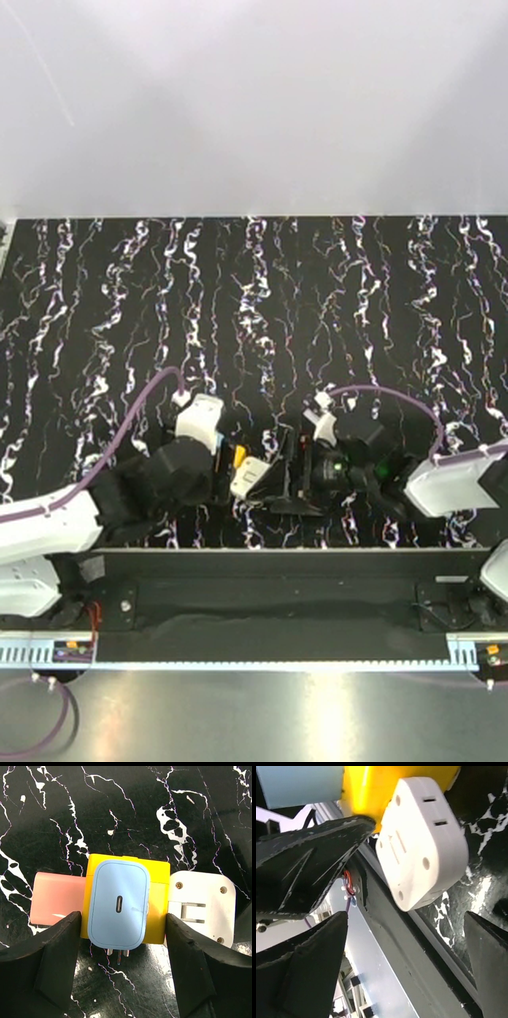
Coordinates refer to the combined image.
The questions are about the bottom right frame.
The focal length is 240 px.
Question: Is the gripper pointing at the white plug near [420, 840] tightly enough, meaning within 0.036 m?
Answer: no

